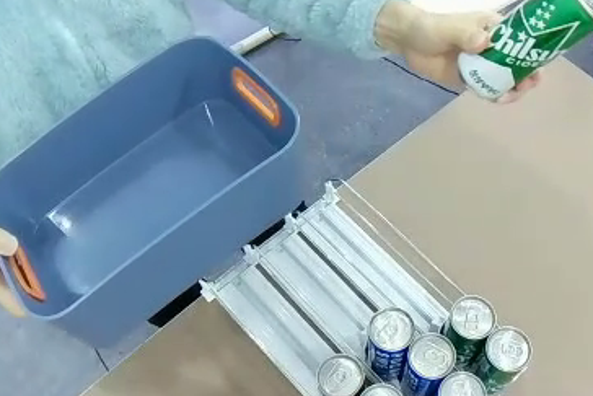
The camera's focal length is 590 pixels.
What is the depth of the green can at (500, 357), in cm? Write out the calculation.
Physical size ≈ 5.2 cm
Endpoints: (485, 342), (519, 375)
Apparent size = sqrt((519 - 485)^2 + (375 - 342)^2) = 47 px
Depth = focal length * physical size / apparent size = 590 * 5.2 / 47 = 65.3 cm
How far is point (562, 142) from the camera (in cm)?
91.0
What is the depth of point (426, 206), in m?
0.86
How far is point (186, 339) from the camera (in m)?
0.77
